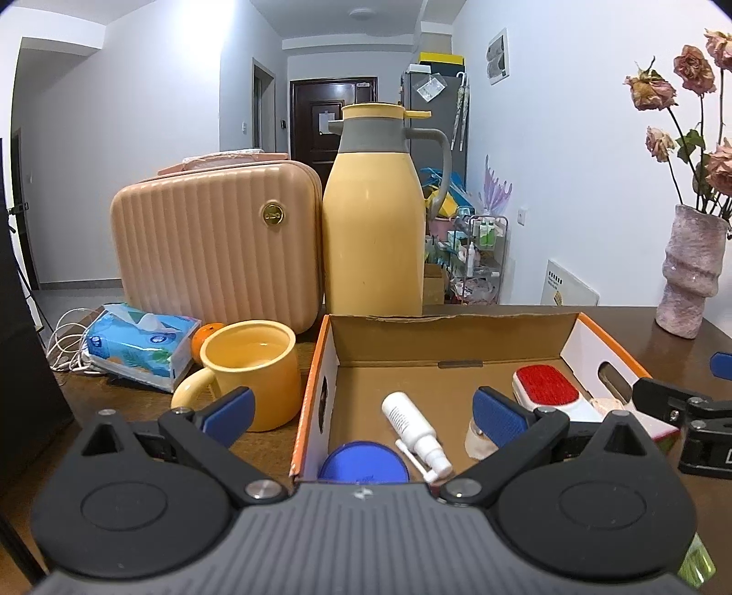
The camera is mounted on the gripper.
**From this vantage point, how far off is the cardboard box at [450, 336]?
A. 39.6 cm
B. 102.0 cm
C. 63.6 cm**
A. 39.6 cm

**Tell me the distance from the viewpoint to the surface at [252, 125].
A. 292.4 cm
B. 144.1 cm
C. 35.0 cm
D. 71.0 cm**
A. 292.4 cm

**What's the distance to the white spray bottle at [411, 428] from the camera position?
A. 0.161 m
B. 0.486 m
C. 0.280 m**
C. 0.280 m

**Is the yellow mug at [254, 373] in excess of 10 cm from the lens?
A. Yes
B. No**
A. Yes

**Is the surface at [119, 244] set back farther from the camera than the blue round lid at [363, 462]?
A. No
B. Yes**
B. Yes

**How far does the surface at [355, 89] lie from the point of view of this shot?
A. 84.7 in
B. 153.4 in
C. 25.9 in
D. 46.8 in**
B. 153.4 in

